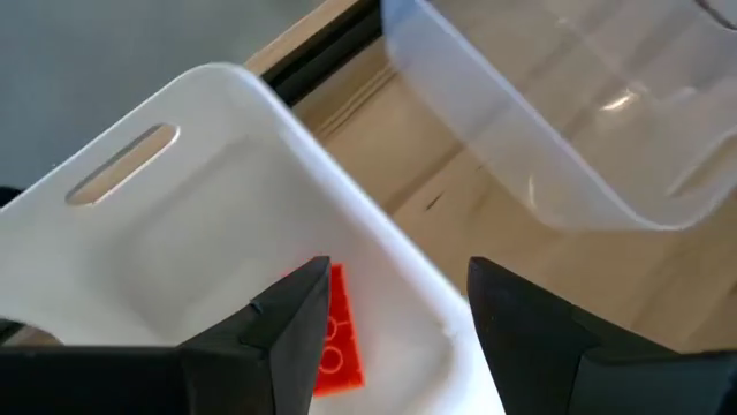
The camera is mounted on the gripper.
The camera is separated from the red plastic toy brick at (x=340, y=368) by 192 mm.
